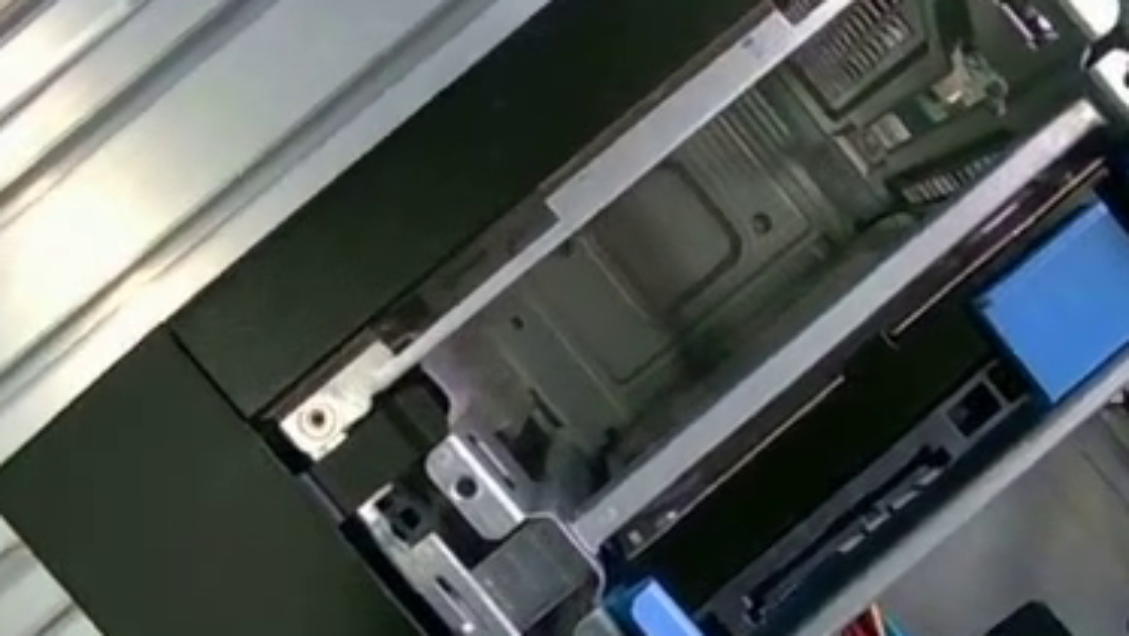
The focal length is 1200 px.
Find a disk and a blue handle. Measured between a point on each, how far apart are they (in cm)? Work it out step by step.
Disk: at (855, 464), depth ≈ 19.2 cm
Blue handle: at (1073, 304), depth ≈ 18.8 cm
Gap across the image ≈ 4.2 cm
Depth gap = 19.2 - 18.8 = 0.4 cm
Total distance = sqrt(gap across the image^2 + depth gap^2) = sqrt(4.2^2 + 0.4^2) = 4.2 cm
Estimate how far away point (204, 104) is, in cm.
34.1
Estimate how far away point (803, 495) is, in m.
0.19
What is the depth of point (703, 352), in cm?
34.1
